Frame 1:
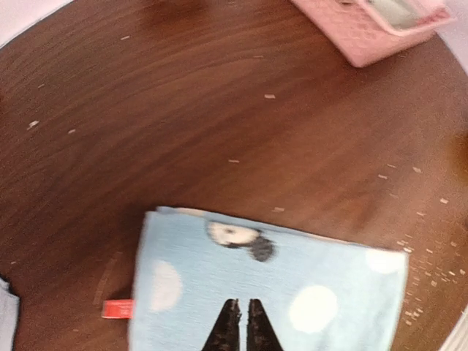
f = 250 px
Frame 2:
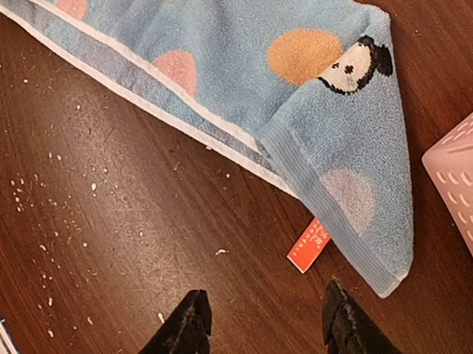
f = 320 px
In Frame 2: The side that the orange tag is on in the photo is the right.
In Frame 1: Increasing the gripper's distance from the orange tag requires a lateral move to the right.
